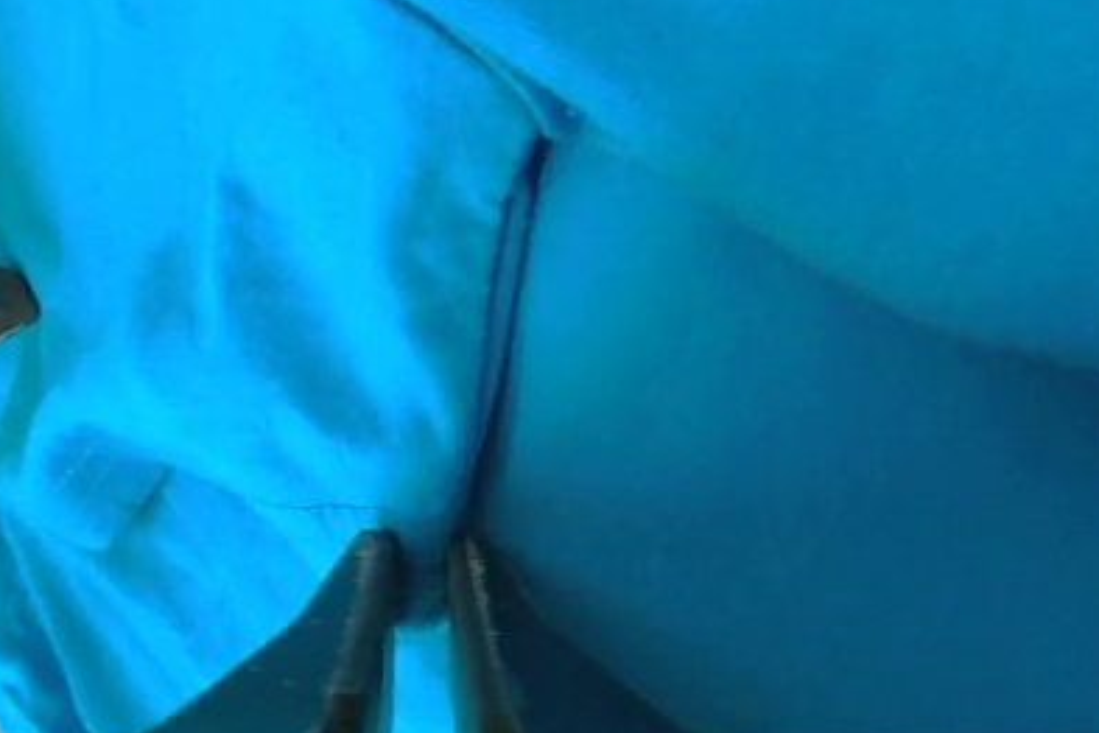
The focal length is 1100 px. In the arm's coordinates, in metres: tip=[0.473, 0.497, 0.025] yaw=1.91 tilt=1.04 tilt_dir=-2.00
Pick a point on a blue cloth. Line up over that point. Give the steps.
Blue cloth: pixel (871, 68)
Where the gripper would land: (420, 557)
Gap right in the picture ≈ 0.062 m
Gap up in the picture ≈ 0.060 m
Picture right, in the arm's axes = (cos(yaw), sin(yaw)) = (cos(1.91), sin(1.91)) = (-0.333, 0.943)
Picture up, in the arm's axes = (-sin(yaw), cos(yaw)) = (-0.943, -0.333)
Move = gap right × picture right + gap up × picture up = 0.062 × (-0.333, 0.943) + 0.060 × (-0.943, -0.333) = (-0.077, 0.038) m
Goal = tip + move = (0.473, 0.497) + (-0.077, 0.038) = (0.396, 0.535) m
Distance to move = √((-0.077)² + 0.038²) = 0.086 m
Lined up to begin with (within 0.02 m)? 0.086 ≥ 0.02, so no
